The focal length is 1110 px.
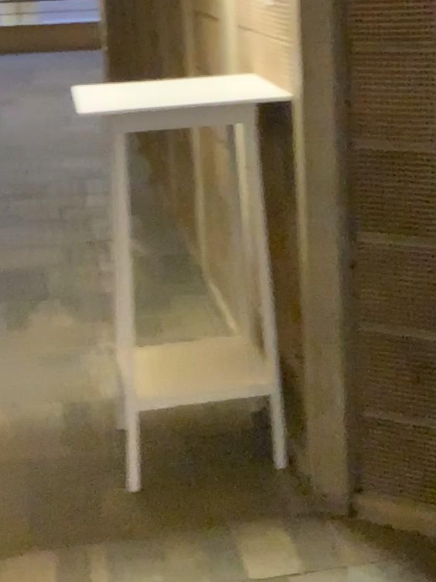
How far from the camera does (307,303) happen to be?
3.06 meters

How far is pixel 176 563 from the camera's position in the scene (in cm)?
300

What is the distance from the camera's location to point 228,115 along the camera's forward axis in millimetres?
3154

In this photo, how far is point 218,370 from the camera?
3.77 m

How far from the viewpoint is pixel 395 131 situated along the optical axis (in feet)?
9.20

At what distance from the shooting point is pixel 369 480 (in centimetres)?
315

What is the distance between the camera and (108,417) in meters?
3.95

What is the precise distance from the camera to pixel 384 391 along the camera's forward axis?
9.99 feet

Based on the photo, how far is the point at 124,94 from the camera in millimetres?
3182
